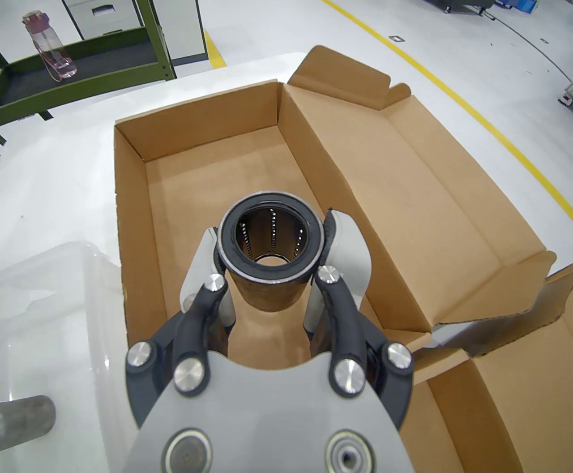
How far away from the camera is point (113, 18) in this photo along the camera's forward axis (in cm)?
115.7

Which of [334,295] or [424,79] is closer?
[334,295]

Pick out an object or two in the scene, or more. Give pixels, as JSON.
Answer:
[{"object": "dark cylindrical bearing", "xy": [272, 250]}]

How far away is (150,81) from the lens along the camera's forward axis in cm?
69.9

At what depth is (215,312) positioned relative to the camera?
0.080 m

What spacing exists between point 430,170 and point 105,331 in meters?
0.417

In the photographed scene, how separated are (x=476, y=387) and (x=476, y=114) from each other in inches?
74.61

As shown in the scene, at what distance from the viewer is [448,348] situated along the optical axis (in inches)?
5.96

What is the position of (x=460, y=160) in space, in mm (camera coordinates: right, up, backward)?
(277, 103, -308)

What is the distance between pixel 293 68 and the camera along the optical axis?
396 millimetres

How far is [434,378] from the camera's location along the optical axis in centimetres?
18.0

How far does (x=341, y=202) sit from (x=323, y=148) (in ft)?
0.196

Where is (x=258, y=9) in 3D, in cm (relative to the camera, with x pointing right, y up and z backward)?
(-19.9, 211.7, -193.9)

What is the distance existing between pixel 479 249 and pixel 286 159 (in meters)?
0.272

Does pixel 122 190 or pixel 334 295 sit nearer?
pixel 334 295

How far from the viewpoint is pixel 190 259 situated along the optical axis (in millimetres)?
242

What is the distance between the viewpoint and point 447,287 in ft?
0.579

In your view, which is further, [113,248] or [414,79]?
[414,79]
